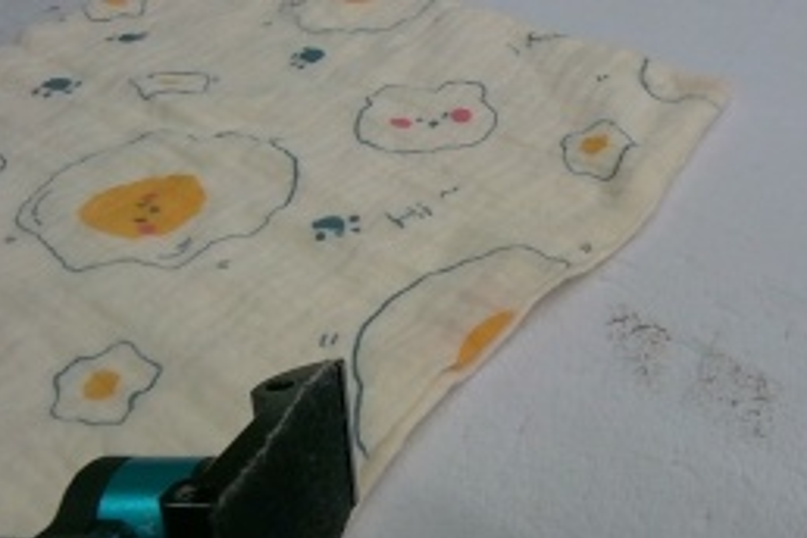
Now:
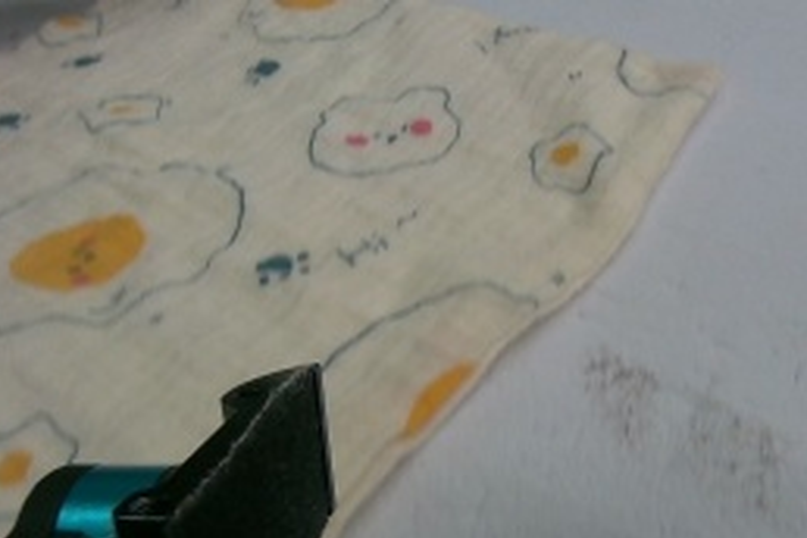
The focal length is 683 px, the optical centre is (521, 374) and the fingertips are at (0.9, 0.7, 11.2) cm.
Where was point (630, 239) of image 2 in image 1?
[650, 220]
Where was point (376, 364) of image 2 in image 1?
[427, 310]
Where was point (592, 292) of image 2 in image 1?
[615, 261]
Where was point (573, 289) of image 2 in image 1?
[599, 258]
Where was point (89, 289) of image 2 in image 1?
[156, 237]
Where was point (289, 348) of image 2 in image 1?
[347, 295]
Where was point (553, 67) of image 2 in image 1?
[582, 70]
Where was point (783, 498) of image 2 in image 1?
[776, 428]
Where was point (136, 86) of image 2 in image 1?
[183, 62]
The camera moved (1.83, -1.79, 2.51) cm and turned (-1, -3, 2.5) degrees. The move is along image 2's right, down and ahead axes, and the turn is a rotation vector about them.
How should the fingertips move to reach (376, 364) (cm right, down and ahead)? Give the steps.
Same point in image 1: (427, 310)
Lens distortion: small
Without the rotation = (427, 310) rotated by (1, 3, -2.5) degrees = (460, 302)
Shift in x = 460 - 376 = 84 px
Pixels from centre = 460 - 521 = -61 px
Depth = (focal length * move right - pixels from centre * move ahead) / shift = (683 * 1.83 - (-61) * 2.51) / 84 = (1249.89 - (-153.11)) / 84 = 1403 / 84 = 16.7 cm
Right of the camera = (x - centre x) * depth / focal length = (376 - 521) * 16.7 / 683 = -3.5 cm
Down from the camera = (y - centre y) * depth / focal length = (364 - 374) * 16.7 / 683 = -0.2 cm
Offset = (right, down, depth) - fingertips = (-3.5, -0.2, 16.7) - (0.9, 0.7, 11.2) = (-4.4, -0.9, 5.5) cm
Between the fingers? no
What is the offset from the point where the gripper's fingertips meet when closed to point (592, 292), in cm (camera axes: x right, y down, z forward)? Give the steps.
Same point in image 1: (615, 261)
Lens distortion: small
Without the rotation = (615, 261) rotated by (1, 3, -2.5) degrees = (647, 243)
Shift in x = 647 - 592 = 55 px
Pixels from centre = 647 - 521 = 126 px
Depth = (focal length * move right - pixels from centre * move ahead) / shift = (683 * 1.83 - 126 * 2.51) / 55 = (1249.89 - 316.26) / 55 = 933.63 / 55 = 17.0 cm
Right of the camera = (x - centre x) * depth / focal length = (592 - 521) * 17.0 / 683 = 1.8 cm
Down from the camera = (y - centre y) * depth / focal length = (292 - 374) * 17.0 / 683 = -2.0 cm
Offset = (right, down, depth) - fingertips = (1.8, -2.0, 17.0) - (0.9, 0.7, 11.2) = (0.9, -2.7, 5.8) cm
Between the fingers? no
